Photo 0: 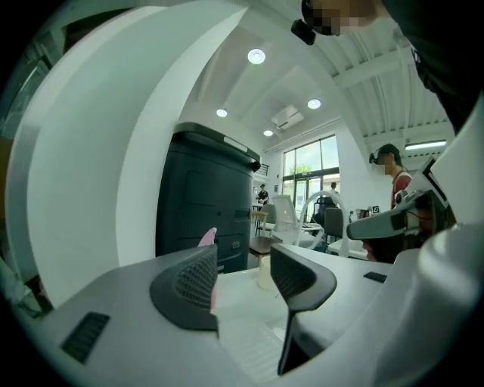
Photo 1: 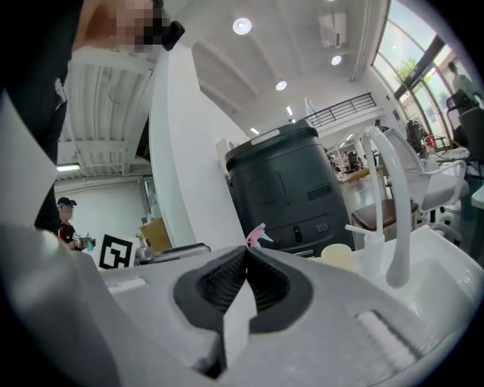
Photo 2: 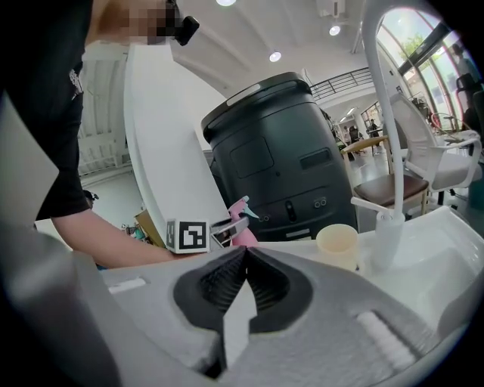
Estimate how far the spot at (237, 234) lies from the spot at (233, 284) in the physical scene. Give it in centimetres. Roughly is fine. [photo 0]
Around 26 cm.

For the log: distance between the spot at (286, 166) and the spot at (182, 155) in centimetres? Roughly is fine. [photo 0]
Around 662 cm.

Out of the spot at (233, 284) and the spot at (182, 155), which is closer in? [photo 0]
The spot at (233, 284).

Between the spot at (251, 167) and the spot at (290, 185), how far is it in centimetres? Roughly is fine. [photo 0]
Around 592 cm.

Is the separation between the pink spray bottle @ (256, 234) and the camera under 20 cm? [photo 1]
No.

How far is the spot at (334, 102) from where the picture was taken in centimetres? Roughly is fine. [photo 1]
Around 339 cm.

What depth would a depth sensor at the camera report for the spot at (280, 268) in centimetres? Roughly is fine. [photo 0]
Around 9 cm.

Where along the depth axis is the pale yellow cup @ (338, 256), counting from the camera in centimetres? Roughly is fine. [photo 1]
Around 24 cm.

